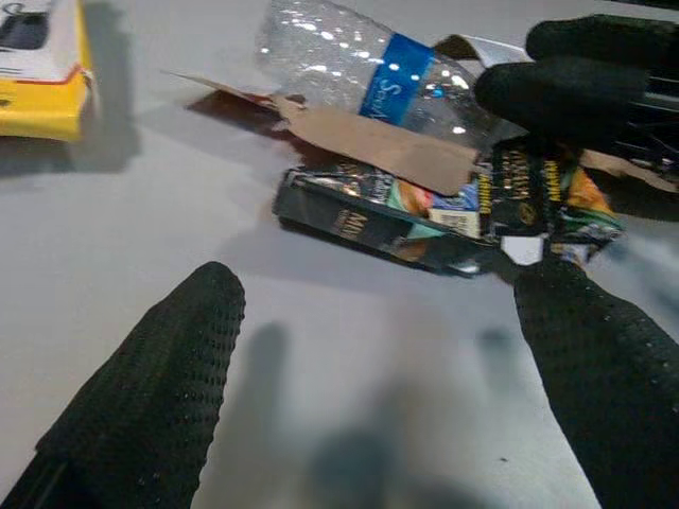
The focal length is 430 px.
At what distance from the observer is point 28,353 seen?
0.121 metres

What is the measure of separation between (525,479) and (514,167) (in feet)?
0.373

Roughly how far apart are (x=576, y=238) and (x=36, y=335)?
0.579 feet

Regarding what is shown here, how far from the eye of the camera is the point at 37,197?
0.534 ft

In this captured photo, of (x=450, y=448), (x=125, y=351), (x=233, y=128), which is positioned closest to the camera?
(x=125, y=351)

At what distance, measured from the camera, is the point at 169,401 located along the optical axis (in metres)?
0.065

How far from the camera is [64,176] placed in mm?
173

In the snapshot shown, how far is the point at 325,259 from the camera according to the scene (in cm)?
16.7

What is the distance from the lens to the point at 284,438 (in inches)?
4.68

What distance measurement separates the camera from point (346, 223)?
0.156 metres

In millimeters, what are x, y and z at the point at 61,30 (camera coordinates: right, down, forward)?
(-125, -100, 192)

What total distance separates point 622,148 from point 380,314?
0.104 m

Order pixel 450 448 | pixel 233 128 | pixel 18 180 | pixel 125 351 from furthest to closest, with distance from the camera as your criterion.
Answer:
pixel 233 128
pixel 18 180
pixel 450 448
pixel 125 351

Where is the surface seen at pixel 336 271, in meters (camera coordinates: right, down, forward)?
(-0.002, 0.007, 0.164)

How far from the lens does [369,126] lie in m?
0.194

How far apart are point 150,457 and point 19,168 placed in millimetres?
163

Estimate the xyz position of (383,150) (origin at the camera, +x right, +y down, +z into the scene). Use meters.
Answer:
(0.018, -0.045, 0.185)

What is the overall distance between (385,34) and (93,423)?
0.678ft

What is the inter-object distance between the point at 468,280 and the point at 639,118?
79 mm

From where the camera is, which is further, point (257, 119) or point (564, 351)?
point (257, 119)

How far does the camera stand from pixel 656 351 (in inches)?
2.51

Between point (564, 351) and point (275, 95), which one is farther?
point (275, 95)

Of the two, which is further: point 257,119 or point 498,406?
point 257,119
